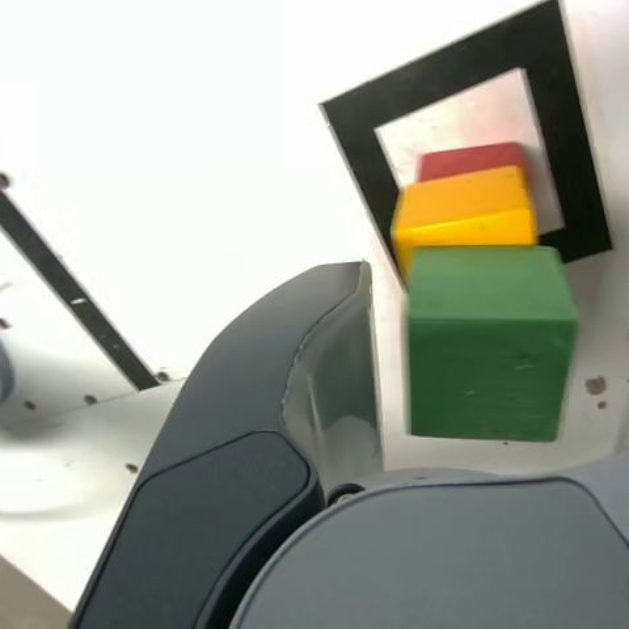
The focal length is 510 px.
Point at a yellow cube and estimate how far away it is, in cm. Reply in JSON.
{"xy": [463, 211], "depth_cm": 15.2}
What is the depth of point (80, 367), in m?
0.322
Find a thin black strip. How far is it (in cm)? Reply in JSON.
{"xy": [55, 282], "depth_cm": 28.7}
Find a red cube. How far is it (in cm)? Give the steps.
Location: (468, 161)
Endpoints: (420, 160), (525, 164)
Size in the image = sqrt((525 - 420)^2 + (164 - 160)^2) = 105 px
Real size: about 4.2 cm
Depth = focal length * real size / size in the image = 510 * 4.2 / 105 = 20.4 cm
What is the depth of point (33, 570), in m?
0.491
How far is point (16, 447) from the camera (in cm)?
38.0
